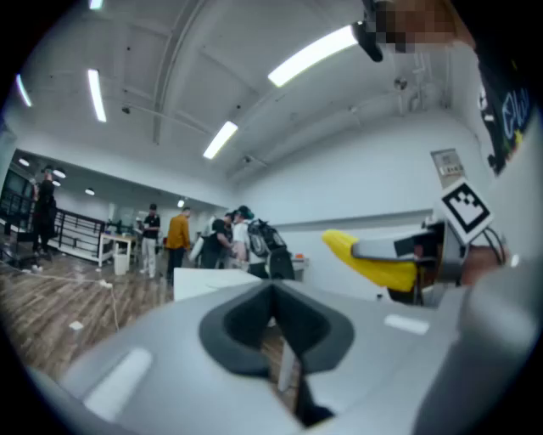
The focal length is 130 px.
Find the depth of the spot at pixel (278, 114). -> 6.8 ft
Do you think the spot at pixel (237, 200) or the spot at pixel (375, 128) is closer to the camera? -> the spot at pixel (375, 128)
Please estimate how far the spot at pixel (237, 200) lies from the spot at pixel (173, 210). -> 14.5 ft
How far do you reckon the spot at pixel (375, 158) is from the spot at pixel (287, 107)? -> 5.7 ft
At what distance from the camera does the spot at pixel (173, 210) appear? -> 19.3 ft
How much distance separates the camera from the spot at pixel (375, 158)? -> 5.1 ft
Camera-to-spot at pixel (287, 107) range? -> 6.2 ft
